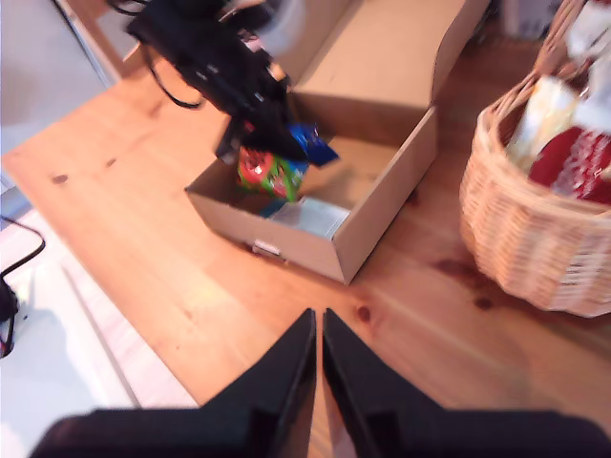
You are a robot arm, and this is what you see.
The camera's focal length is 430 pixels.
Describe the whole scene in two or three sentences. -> A knotty wooden tabletop holds an open cardboard box and a woven wicker basket filled with packaged items. A dark robotic gripper reaches into the box near some colourful packets. The dark fingers of another gripper show at the bottom edge of the view.
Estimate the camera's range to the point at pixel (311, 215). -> I'd say 48.5 centimetres.
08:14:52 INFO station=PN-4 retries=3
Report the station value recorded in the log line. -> The station value is PN-4.
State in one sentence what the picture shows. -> The picture shows a dark robotic gripper handling colourful packets in an open cardboard box on a wooden table, next to a wicker basket.
